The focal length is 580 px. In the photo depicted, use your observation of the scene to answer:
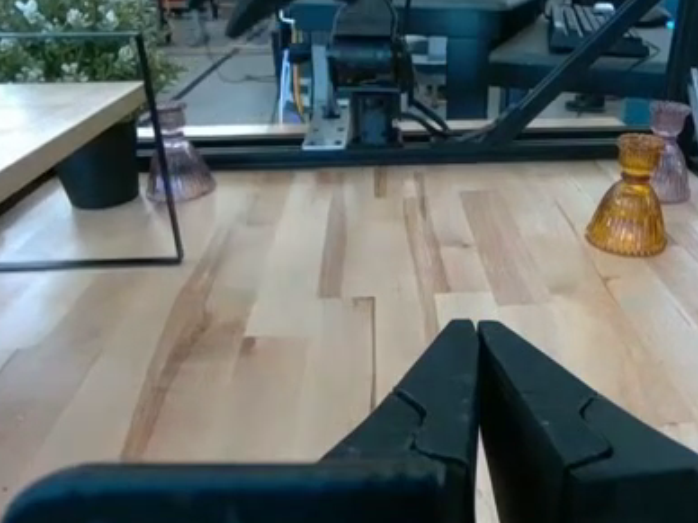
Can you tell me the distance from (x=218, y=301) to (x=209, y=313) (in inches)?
0.64

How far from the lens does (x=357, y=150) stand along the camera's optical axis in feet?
2.220

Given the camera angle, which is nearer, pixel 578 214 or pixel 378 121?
pixel 578 214

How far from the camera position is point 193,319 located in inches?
16.86

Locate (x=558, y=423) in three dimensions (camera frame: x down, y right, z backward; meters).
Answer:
(0.019, 0.024, -0.065)

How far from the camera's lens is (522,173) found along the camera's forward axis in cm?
63.4

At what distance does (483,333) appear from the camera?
3.81 inches

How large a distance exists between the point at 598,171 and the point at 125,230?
0.494m

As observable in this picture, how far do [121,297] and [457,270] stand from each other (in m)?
0.256

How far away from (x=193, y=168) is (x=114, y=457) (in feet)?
1.156

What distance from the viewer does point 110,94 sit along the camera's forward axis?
39.8 cm

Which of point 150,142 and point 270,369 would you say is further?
point 150,142

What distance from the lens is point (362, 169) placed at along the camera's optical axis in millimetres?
663

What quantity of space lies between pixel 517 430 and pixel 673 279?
42.2 centimetres

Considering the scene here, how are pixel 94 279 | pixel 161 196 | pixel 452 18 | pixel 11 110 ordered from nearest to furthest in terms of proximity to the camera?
pixel 11 110
pixel 94 279
pixel 161 196
pixel 452 18

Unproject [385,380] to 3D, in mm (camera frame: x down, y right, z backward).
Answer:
(72, 23, -356)

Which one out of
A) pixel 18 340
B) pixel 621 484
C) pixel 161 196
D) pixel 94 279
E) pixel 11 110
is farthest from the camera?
pixel 161 196

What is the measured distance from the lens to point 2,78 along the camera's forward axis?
1.662ft

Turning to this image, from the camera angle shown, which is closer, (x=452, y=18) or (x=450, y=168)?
(x=450, y=168)

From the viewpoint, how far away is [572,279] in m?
0.438

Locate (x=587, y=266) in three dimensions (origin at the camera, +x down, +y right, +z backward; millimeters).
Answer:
(5, 193, -452)

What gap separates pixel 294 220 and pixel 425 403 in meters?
0.494

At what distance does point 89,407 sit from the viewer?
356 millimetres
